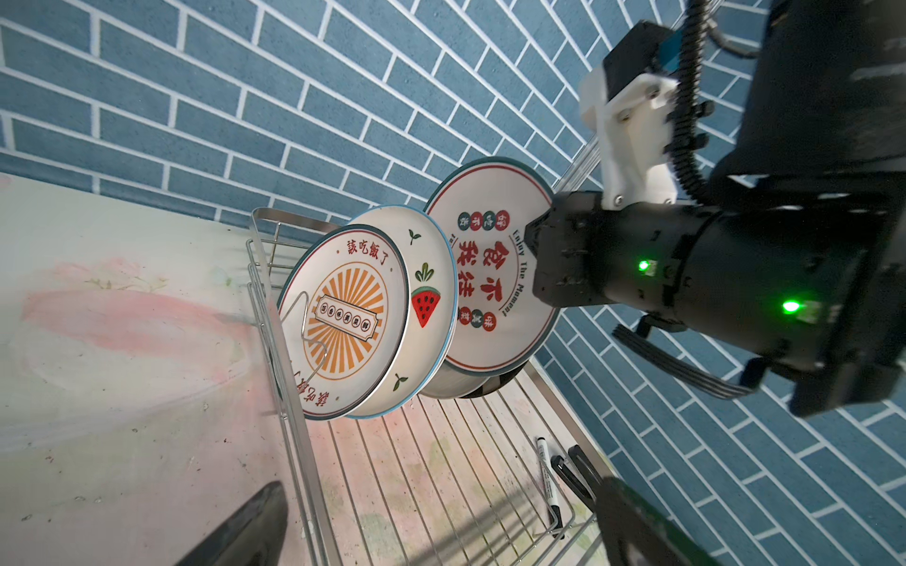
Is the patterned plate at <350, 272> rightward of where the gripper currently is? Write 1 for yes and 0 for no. 0
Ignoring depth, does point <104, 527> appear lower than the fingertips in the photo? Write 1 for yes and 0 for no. 1
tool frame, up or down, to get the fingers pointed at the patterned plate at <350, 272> down
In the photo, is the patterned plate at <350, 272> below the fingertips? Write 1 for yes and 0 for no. 0
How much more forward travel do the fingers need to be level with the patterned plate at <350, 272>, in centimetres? 25.1
